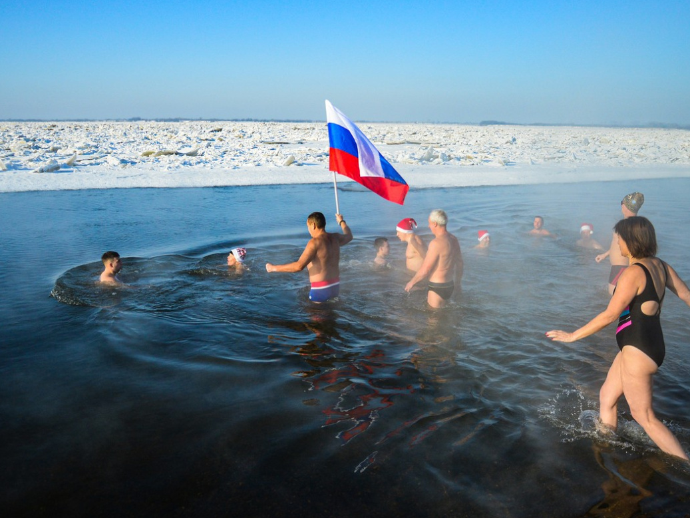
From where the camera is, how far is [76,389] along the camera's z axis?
4.90 m

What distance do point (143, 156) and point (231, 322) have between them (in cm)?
2047

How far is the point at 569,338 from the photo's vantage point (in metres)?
4.03

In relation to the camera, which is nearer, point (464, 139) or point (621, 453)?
point (621, 453)

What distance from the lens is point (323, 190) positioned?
1863 cm

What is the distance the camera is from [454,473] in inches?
150

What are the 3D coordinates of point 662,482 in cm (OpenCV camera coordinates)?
(226, 159, 371)

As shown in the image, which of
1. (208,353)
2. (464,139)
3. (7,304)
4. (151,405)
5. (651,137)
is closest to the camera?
(151,405)

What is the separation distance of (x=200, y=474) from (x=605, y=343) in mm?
4963

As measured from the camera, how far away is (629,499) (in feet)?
11.6

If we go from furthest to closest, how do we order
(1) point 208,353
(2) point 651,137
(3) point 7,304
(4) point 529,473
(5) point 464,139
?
1. (2) point 651,137
2. (5) point 464,139
3. (3) point 7,304
4. (1) point 208,353
5. (4) point 529,473

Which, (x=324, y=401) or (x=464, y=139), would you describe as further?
(x=464, y=139)

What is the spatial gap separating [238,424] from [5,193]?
1501 cm

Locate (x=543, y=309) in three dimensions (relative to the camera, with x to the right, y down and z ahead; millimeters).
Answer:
(2893, 734, 7592)

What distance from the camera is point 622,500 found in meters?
3.52

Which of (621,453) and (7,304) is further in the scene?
(7,304)

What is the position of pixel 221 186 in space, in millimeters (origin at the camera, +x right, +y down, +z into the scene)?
(-4457, -2597, 18508)

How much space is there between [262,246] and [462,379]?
6.62 m

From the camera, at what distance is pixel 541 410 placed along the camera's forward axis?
4.73 meters

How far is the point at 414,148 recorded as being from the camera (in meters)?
34.5

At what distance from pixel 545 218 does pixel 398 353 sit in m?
10.6

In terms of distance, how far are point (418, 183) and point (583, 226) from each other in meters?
9.27

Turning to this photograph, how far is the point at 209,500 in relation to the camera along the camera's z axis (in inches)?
137
